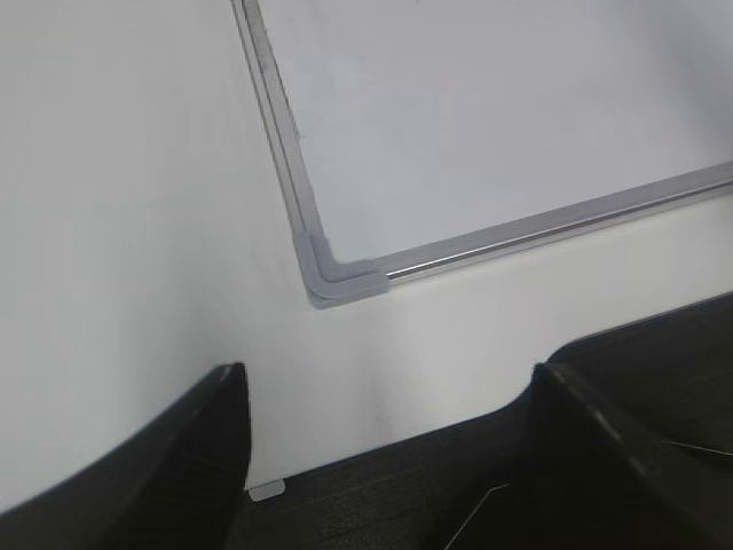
Input: At what distance from the camera does the point at x=133, y=287 appear? No need to be exact. Use a full sentence.
Output: Along the camera's viewing axis, the point at x=133, y=287 is 35 cm out.
Input: The point at x=29, y=314 is it farther from camera than the point at x=568, y=387?
Output: yep
Input: Is the point at x=502, y=147 more distant from the camera than 64 cm?
Output: nope
Input: In the actual world, the point at x=29, y=314 is how far from the point at x=556, y=199? No need to be exact. Use a full sentence.
Output: The vector from the point at x=29, y=314 to the point at x=556, y=199 has a length of 33 cm.
Input: Find the distance between the point at x=133, y=427 and the camera. No need to be exact. Use a full sentence.
Output: In this image, the depth of the point at x=133, y=427 is roughly 32 cm.
Input: In this picture, how far from the camera is the point at x=444, y=259? No need to be exact. Use a full sentence.
Output: The camera sees the point at x=444, y=259 at a depth of 34 cm.
Input: From this vantage point, how far off is the point at x=556, y=199? No need to be exact. Use a full sentence.
Output: Seen from the camera, the point at x=556, y=199 lies at a depth of 36 cm.
Input: Estimate, in the real 3D scene, the distance from the point at x=133, y=427 to the point at x=568, y=387. No need to be exact. Use a full sentence.
Output: The 3D distance between the point at x=133, y=427 and the point at x=568, y=387 comes to 28 cm.
